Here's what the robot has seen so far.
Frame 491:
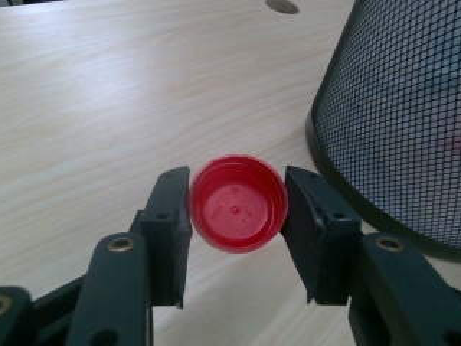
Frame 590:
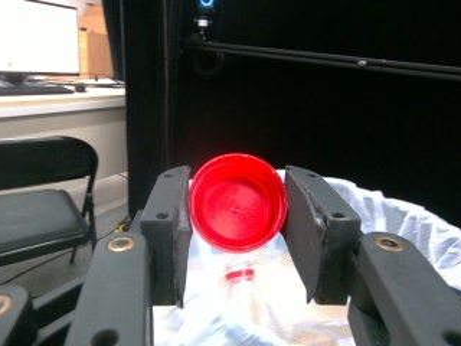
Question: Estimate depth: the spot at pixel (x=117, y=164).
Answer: approximately 192.2cm

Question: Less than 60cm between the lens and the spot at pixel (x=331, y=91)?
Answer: no

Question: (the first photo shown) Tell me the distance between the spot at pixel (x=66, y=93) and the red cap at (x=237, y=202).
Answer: approximately 20.6cm

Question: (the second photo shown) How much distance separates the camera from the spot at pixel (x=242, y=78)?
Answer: approximately 151.5cm

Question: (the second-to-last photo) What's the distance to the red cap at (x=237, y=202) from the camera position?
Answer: approximately 9.5cm

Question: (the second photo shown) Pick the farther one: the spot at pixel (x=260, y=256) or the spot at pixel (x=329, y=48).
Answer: the spot at pixel (x=329, y=48)

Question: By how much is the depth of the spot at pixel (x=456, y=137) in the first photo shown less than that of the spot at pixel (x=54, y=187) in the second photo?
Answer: 130.8cm

